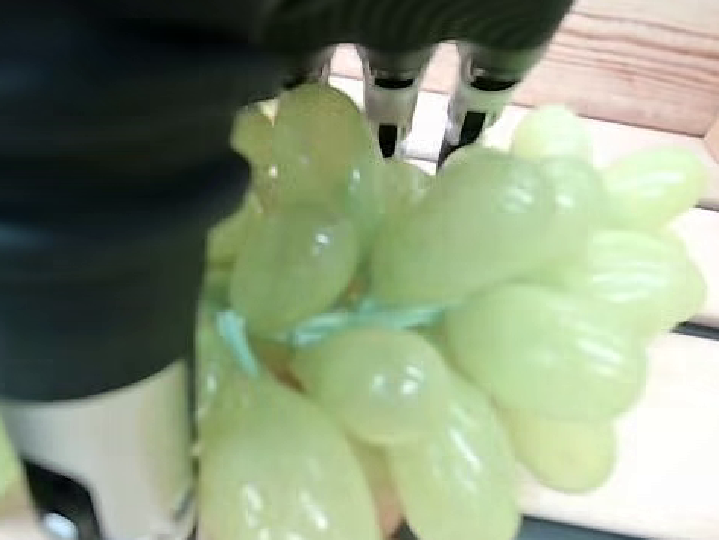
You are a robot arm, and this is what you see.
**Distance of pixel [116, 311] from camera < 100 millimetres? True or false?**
True.

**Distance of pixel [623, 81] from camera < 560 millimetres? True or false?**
True.

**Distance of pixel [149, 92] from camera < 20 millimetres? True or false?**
False.

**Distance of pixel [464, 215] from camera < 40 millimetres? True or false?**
False.

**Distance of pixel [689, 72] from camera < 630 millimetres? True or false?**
True.

